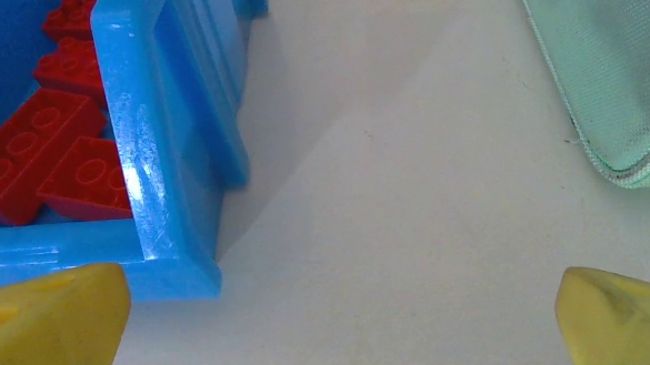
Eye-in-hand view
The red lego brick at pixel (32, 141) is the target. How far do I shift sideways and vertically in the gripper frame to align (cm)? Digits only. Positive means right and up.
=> -14.2, -2.1
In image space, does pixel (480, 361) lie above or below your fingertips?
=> below
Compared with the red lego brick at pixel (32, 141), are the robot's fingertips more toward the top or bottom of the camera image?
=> bottom
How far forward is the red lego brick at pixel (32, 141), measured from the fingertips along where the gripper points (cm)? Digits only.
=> 10.4
